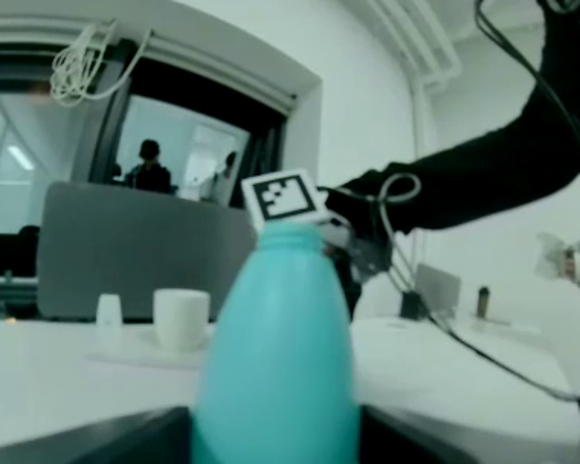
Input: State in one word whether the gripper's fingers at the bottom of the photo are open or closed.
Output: Open
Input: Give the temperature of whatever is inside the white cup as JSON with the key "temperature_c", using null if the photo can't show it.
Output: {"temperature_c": null}
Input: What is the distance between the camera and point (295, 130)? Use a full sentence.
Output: The estimated depth of point (295, 130) from the camera is 108.0 centimeters.
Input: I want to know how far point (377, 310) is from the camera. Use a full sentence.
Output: The distance from the camera to point (377, 310) is 111.0 centimeters.
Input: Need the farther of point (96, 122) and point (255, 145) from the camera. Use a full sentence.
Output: Out of point (96, 122) and point (255, 145), the one further from the camera is point (255, 145).
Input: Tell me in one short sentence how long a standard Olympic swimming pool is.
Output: A standard Olympic swimming pool is 50 metres long.
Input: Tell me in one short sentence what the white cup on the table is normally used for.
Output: It is normally used for drinking beverages such as coffee or tea.
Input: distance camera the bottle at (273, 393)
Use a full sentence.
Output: From the look of it, the bottle at (273, 393) is 5.4 centimeters from the camera.
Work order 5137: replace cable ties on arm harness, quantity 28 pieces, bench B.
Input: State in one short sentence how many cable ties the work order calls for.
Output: The work order calls for 28 cable ties.
